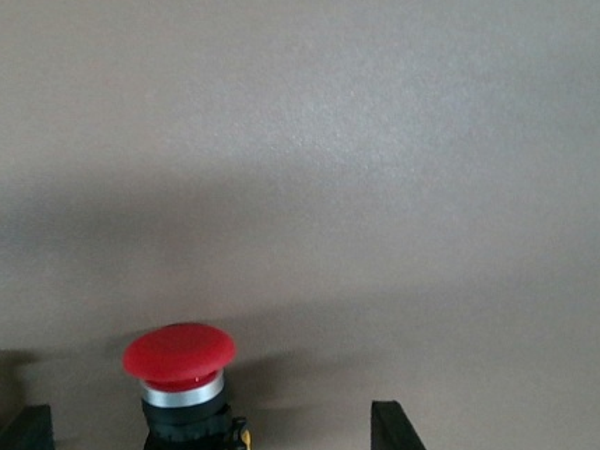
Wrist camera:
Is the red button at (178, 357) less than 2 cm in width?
no
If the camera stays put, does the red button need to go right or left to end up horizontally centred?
right
